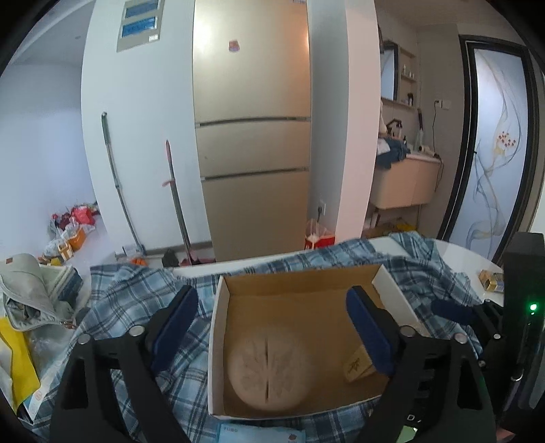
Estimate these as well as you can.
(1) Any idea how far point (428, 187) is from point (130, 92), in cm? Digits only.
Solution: 233.2
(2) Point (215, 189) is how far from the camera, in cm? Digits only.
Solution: 92.3
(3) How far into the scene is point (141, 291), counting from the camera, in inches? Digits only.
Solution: 10.7
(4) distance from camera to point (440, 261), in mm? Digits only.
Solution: 313
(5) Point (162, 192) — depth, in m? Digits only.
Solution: 1.330
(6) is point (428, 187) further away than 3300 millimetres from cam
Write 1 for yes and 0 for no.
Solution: 0
